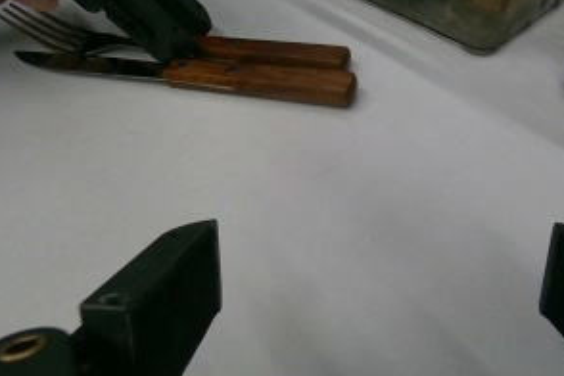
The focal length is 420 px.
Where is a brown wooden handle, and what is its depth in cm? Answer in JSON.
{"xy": [323, 87], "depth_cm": 19.0}
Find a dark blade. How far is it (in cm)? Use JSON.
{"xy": [70, 62], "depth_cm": 23.3}
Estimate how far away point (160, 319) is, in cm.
6.7
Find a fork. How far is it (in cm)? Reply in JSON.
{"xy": [64, 37], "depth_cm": 25.4}
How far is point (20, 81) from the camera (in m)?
0.231
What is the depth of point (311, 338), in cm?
12.9
